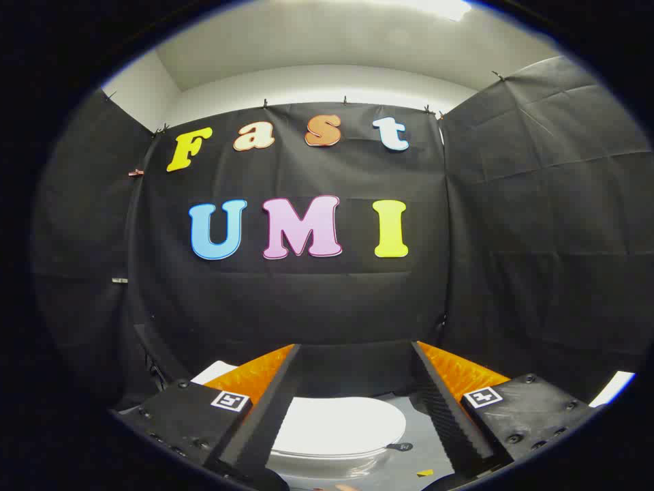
The spot at pixel column 255, row 126 appears at a camera distance of 1.15 m.
Between the spot at pixel column 503, row 227 and the spot at pixel column 433, row 339, the one more in the foreground is the spot at pixel column 503, row 227.
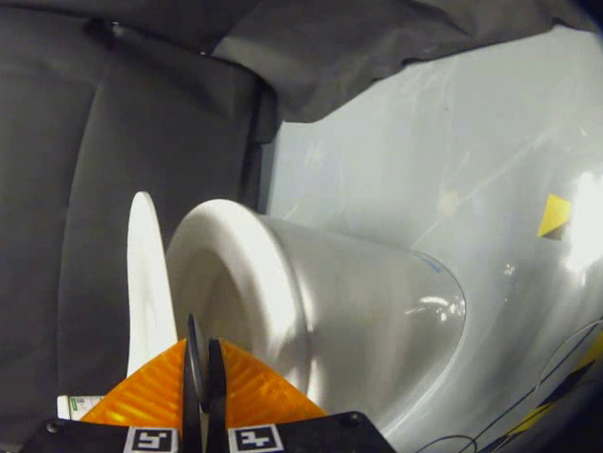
The spot at pixel column 149, row 25 appears at a camera distance of 0.53 m.
Between the spot at pixel column 397, row 202 and the pale floor near column 446, row 147, the one more in the foreground is the pale floor near column 446, row 147.
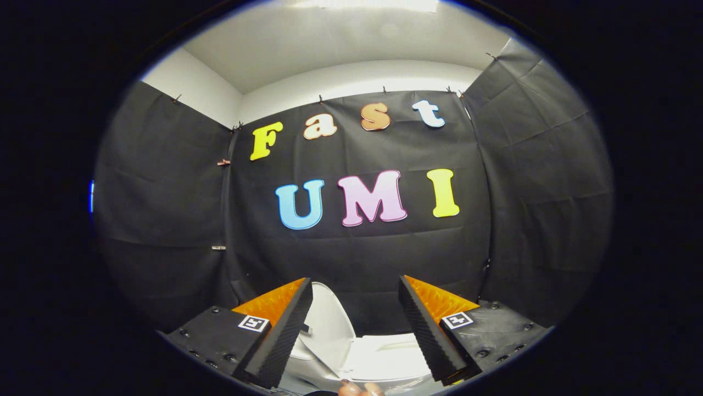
The spot at pixel column 475, row 219 appears at a camera distance of 0.92 m.
Between the spot at pixel column 330, row 96 and the spot at pixel column 470, row 216, the one more in the foreground is the spot at pixel column 470, row 216.
